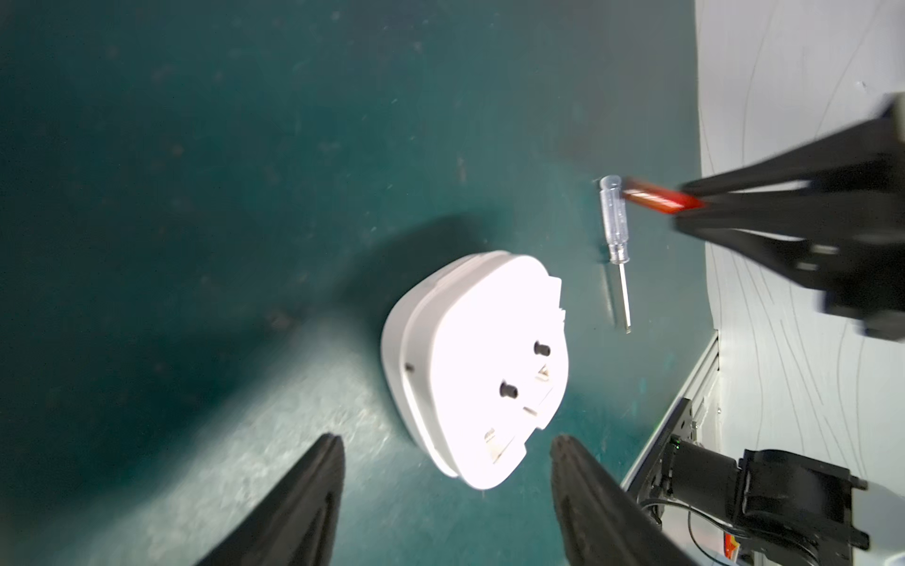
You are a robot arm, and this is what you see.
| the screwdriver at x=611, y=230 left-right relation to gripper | Right |
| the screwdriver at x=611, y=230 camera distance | 27.9 cm |
